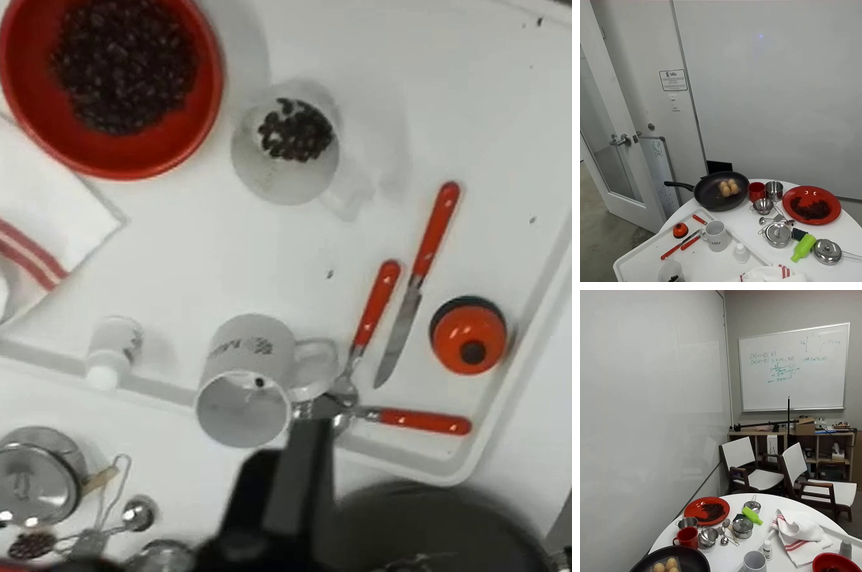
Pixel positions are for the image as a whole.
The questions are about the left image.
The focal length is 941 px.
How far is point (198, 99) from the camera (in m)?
0.735
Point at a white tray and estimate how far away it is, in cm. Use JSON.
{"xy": [470, 77], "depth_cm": 75.0}
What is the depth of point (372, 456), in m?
0.917
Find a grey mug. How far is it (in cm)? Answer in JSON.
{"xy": [248, 379], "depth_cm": 80.8}
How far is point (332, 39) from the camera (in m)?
0.733
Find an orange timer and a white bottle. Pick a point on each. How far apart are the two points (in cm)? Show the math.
Orange timer: at (470, 336), depth ≈ 82.1 cm
White bottle: at (114, 352), depth ≈ 81.3 cm
Difference across the image ≈ 30.8 cm
Depth difference = 82.1 − 81.3 = 0.8 cm
Total distance = √(difference across the image² + depth difference²) = √(30.8² + 0.8²) = 30.8 cm
